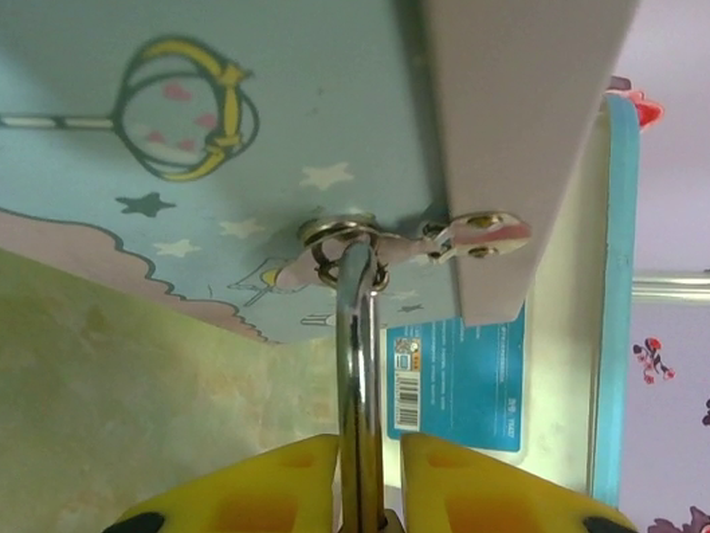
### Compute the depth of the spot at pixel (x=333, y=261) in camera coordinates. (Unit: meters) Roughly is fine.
0.08 meters.

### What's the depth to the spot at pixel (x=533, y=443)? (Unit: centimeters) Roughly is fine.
38 centimeters.

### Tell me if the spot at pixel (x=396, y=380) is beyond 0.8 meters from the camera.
No.

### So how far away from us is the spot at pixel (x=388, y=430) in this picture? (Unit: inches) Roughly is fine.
16 inches.

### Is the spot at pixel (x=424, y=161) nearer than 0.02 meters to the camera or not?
No.

